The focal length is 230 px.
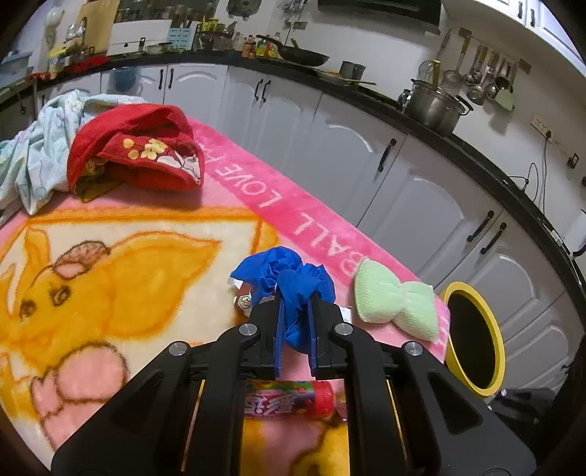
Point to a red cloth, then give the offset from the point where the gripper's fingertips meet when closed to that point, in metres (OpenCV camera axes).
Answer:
[136, 150], offset (-0.191, -0.136, 0.083)

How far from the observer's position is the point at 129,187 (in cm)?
27.1

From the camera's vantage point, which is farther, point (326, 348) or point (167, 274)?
point (167, 274)

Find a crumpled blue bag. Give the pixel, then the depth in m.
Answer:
(289,278), 0.110 m

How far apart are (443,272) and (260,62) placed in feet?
4.28

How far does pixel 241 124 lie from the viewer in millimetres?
1234

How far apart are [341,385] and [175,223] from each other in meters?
0.26

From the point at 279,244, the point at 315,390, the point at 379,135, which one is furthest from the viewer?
the point at 379,135

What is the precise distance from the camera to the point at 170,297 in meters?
0.19

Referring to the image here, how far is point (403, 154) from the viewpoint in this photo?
64.6cm

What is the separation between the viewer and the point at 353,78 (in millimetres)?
955

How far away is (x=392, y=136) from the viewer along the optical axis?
650 millimetres

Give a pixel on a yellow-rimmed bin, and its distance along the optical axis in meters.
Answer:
(462, 288), 0.392 meters

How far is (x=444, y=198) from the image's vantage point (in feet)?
1.92

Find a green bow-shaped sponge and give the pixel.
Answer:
(396,304)

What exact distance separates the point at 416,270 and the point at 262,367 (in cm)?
81.2

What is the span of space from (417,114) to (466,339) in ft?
2.56

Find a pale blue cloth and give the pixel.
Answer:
[37, 147]

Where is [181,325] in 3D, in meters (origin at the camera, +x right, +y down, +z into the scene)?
(-0.100, 0.083, 0.172)

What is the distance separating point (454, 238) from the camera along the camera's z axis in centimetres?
59.3

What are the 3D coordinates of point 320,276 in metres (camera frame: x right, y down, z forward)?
(0.016, 0.025, 0.129)

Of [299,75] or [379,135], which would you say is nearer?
[379,135]

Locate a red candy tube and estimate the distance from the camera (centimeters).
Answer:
(289, 399), 13.1 centimeters
